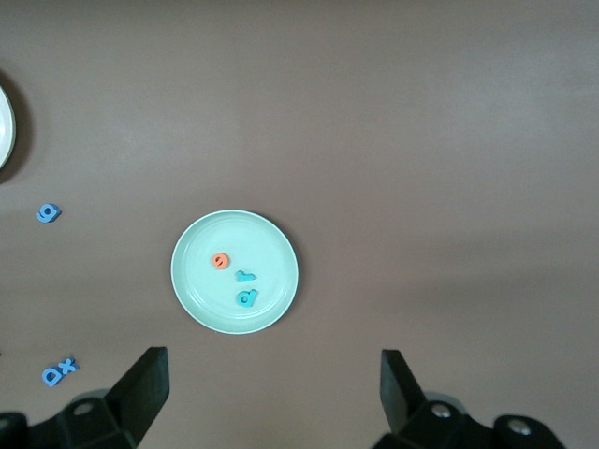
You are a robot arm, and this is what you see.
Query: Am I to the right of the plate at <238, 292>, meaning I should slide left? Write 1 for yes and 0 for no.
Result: 1
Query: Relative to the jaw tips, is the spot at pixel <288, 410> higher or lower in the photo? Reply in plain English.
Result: The spot at pixel <288, 410> is lower in the photo.
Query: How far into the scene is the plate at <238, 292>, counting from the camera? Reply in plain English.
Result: The plate at <238, 292> sits about 58.5 cm away.
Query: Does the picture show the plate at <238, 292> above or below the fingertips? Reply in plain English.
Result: The plate at <238, 292> appears above the fingertips in the picture.
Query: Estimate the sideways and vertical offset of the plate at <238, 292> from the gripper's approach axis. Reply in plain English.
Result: Shift 8.8 cm left and 9.6 cm down.
